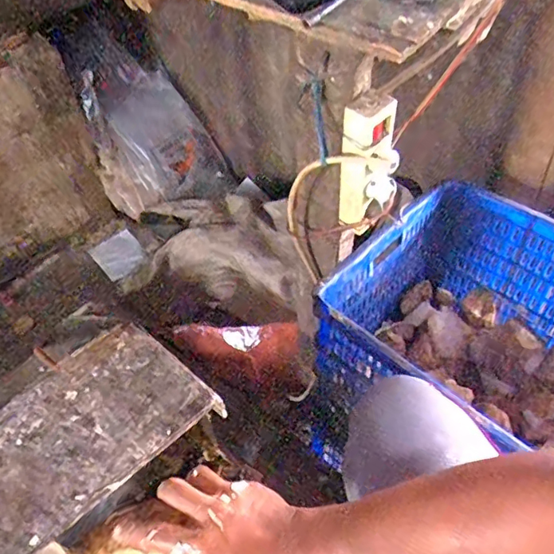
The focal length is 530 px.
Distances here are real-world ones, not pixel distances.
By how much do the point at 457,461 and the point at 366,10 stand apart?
0.481m

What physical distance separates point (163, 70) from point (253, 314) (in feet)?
2.729

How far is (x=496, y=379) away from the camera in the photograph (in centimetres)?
99.4

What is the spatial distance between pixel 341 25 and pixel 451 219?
1.688ft

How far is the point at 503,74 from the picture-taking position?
0.935m

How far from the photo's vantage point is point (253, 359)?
1203 mm

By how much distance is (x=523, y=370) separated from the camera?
3.229ft

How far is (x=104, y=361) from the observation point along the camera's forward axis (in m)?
0.574

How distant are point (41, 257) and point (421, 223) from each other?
1.266 m

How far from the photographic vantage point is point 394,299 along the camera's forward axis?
1048 mm

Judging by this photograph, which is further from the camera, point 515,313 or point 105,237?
point 105,237

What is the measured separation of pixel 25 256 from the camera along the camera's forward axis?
1685 mm

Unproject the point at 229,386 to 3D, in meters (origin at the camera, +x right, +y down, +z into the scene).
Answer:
(-0.115, 0.263, 1.264)

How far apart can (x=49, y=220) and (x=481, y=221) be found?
132.1 centimetres

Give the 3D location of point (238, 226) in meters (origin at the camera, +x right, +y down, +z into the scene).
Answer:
(-0.105, -0.138, 1.469)

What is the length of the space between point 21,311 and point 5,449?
1331 mm

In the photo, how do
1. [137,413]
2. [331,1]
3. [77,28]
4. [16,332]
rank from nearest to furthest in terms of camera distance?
[137,413] → [331,1] → [77,28] → [16,332]

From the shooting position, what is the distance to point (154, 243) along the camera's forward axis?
1651 mm

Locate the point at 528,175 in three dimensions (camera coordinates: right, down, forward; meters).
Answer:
(0.546, -0.220, 1.131)

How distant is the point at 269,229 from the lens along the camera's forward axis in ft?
4.784

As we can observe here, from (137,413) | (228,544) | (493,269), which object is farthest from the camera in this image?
(493,269)

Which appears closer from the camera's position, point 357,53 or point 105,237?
point 357,53

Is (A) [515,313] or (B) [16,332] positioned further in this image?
(B) [16,332]
